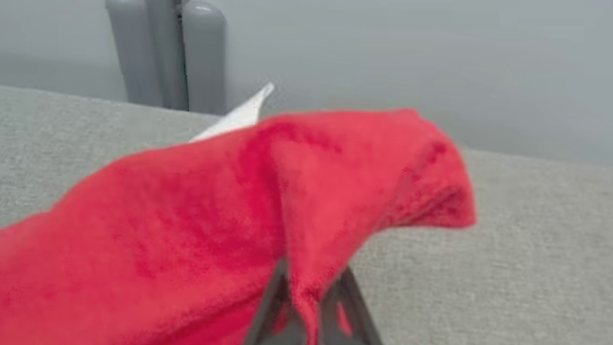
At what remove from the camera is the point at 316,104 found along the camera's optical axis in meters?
0.540

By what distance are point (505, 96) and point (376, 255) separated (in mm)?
366

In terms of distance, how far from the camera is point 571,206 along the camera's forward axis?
0.239m

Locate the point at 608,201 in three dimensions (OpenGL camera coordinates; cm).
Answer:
(15.1, -1.4, -24.5)

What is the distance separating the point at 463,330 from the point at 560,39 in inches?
14.23

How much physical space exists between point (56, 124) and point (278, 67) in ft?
1.004

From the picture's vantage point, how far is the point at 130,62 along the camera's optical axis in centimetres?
52.2

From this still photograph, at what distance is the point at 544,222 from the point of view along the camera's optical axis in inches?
8.96

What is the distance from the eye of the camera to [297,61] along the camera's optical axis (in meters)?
0.512

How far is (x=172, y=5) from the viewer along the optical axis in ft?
1.625

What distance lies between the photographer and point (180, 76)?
1.798 ft

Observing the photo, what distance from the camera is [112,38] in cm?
51.8

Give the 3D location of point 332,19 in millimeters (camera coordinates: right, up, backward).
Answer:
(24, 136, -471)

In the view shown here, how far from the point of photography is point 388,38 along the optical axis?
0.478 metres

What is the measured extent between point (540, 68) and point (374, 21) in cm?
16.2

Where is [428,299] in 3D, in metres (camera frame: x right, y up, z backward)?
(0.048, -0.049, -0.191)
